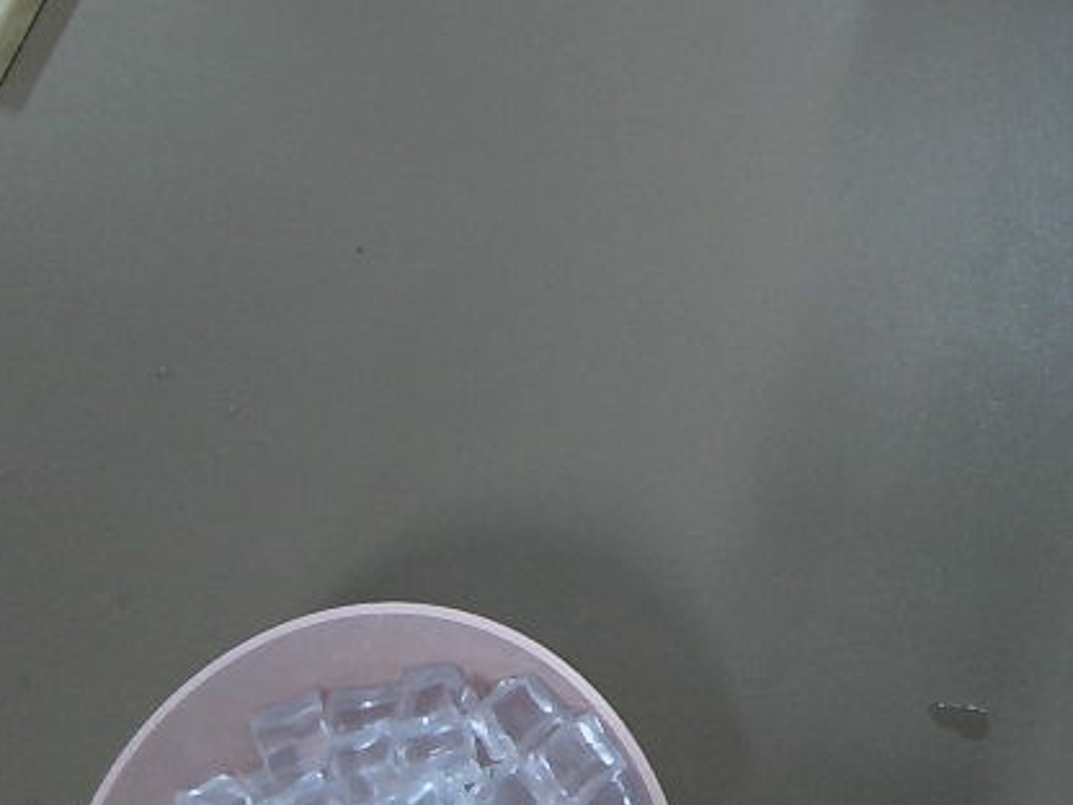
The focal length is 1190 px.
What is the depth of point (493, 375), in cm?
50.2
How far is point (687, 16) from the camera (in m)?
0.542
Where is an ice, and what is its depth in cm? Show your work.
Pixel: (287, 731)
Endpoints: (282, 704), (305, 772)
Size in pixels = √((305 − 282)² + (772 − 704)²) = 72 px
Physical size ≈ 2.5 cm
Distance = focal length × physical size / size in pixels = 1190 × 2.5 / 72 = 41.3 cm
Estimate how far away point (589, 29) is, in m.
0.550
